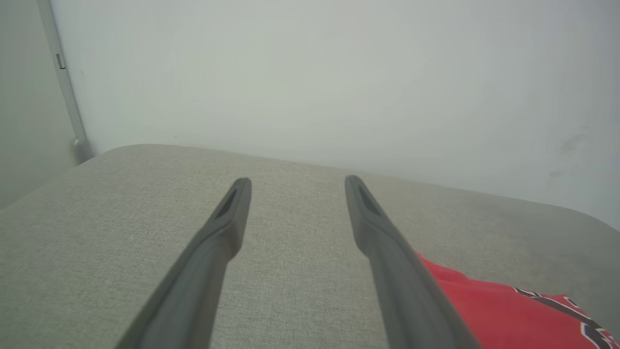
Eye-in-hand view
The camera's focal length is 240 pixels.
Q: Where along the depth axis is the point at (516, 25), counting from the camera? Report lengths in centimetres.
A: 51.9 centimetres
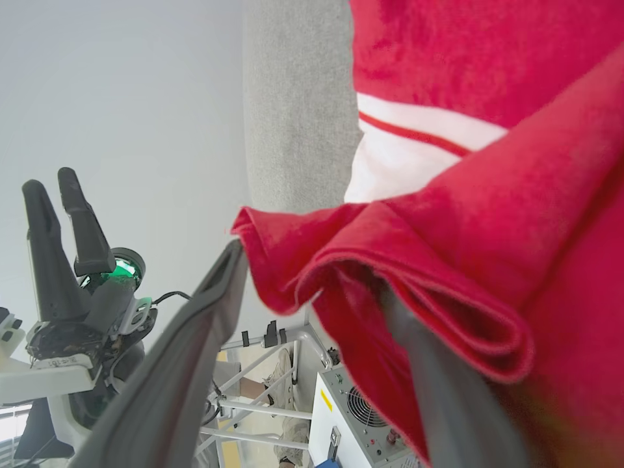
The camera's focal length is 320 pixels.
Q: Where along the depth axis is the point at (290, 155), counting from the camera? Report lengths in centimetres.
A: 27.1 centimetres
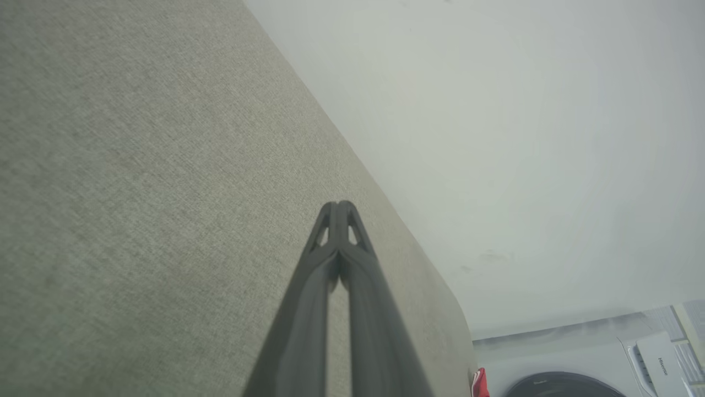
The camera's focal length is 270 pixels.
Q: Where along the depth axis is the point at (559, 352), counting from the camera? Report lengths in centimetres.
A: 100.1 centimetres
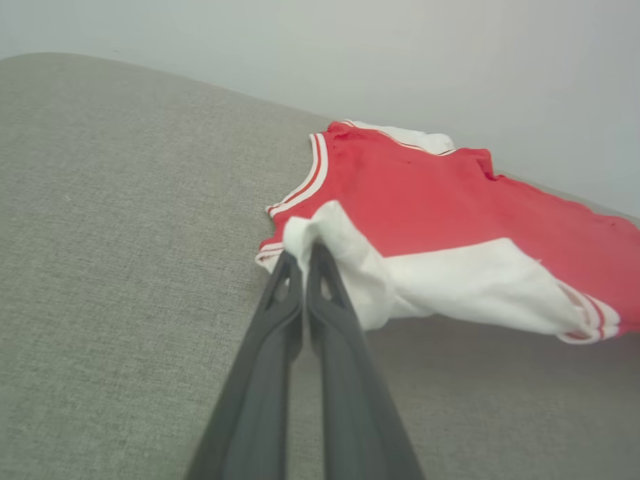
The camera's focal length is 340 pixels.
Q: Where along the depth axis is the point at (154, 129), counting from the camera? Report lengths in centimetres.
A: 30.8 centimetres
